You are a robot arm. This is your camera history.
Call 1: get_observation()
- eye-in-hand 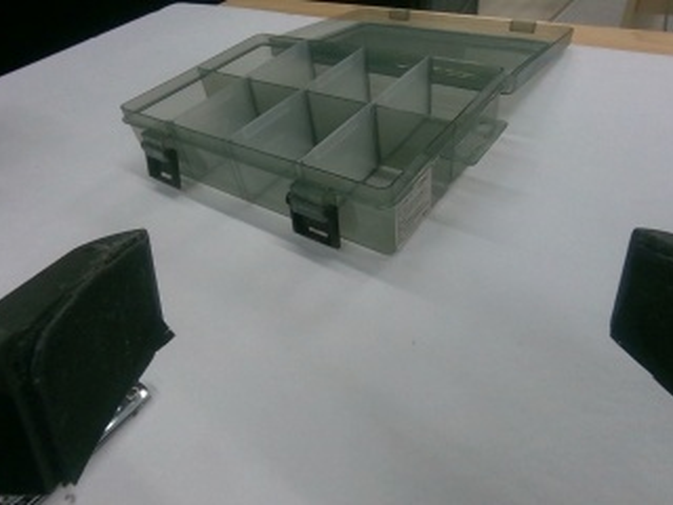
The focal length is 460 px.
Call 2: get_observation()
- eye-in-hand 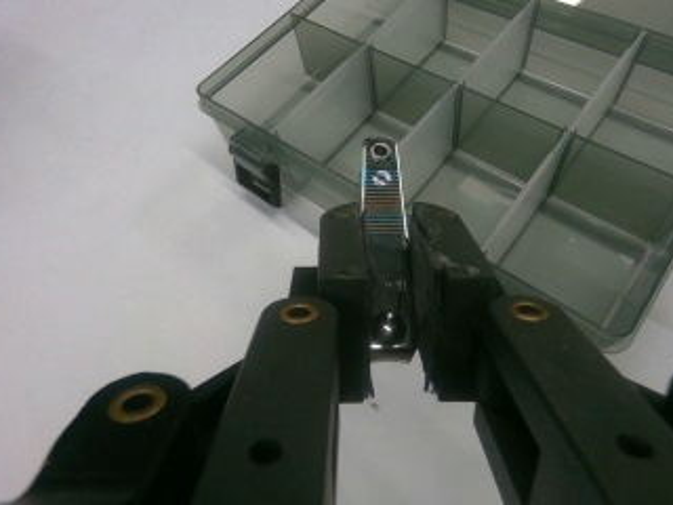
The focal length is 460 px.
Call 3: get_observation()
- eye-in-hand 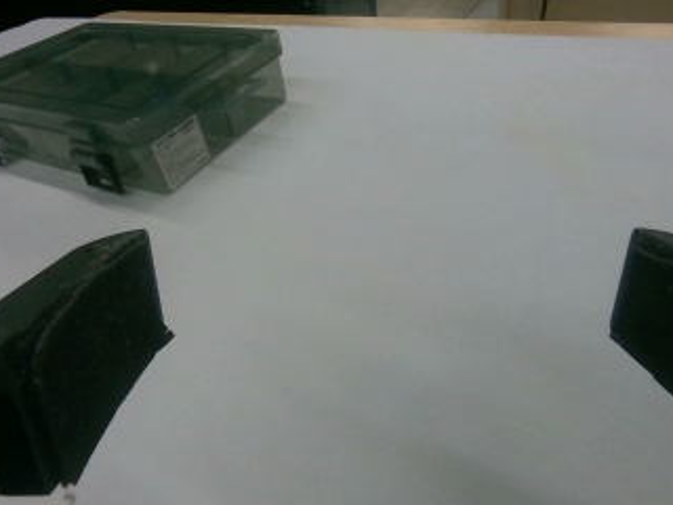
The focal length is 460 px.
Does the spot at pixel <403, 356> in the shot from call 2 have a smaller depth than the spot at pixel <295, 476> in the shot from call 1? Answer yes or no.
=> yes
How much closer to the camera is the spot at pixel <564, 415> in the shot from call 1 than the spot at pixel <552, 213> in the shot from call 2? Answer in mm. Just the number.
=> 43
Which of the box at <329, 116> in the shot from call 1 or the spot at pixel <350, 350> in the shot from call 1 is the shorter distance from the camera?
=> spot at pixel <350, 350> in the shot from call 1
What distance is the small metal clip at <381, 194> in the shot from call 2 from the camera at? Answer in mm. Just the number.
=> 104
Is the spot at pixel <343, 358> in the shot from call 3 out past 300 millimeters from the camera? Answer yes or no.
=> no
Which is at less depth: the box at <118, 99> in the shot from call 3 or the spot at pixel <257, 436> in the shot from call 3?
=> spot at pixel <257, 436> in the shot from call 3
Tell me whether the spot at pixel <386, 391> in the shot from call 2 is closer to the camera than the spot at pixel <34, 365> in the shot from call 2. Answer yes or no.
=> yes
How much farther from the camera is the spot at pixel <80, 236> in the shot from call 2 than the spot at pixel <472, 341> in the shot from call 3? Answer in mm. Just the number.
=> 75
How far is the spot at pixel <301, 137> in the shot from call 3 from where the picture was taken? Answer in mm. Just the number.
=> 289
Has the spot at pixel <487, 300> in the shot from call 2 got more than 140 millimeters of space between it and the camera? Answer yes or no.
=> no
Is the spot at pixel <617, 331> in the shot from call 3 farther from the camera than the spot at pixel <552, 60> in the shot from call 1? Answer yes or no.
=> no
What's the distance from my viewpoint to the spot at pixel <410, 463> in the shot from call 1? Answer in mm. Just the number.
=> 148
